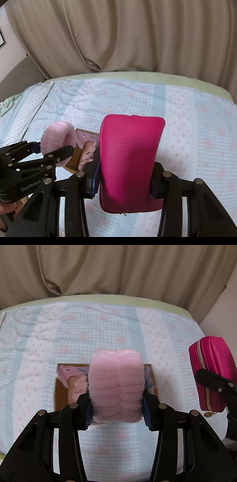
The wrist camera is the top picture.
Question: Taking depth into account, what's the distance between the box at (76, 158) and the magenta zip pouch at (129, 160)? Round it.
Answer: 45 centimetres

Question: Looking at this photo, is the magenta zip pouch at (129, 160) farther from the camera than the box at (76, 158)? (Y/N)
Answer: N

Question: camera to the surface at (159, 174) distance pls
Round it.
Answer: 8 centimetres

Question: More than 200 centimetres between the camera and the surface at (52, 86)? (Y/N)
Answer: N

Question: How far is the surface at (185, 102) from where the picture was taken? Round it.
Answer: 52 centimetres

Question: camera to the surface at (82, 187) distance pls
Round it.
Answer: 7 centimetres

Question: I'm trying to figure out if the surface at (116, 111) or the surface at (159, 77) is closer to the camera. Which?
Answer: the surface at (116, 111)

